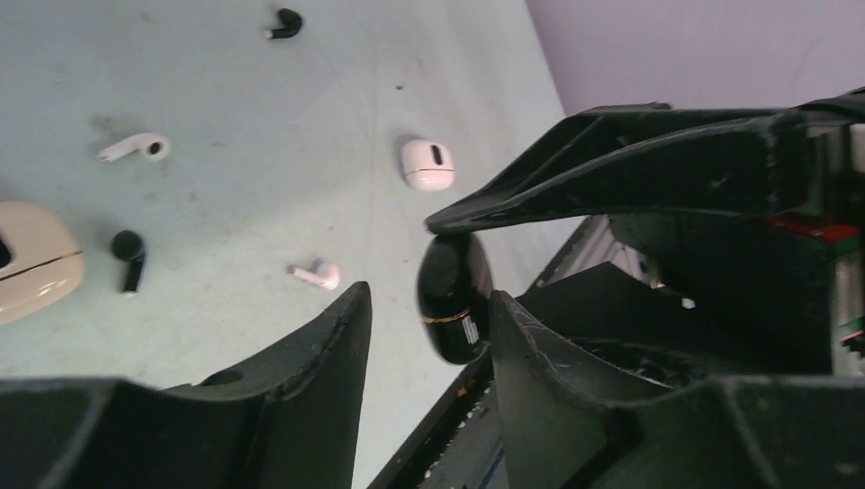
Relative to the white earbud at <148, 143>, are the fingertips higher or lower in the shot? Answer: lower
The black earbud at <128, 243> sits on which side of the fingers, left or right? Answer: left
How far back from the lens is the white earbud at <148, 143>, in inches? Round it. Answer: 9
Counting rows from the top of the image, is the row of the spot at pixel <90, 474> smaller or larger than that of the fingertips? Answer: larger
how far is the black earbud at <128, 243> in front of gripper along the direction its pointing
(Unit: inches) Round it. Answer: 2
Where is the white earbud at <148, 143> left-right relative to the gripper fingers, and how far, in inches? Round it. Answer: 6 to the left
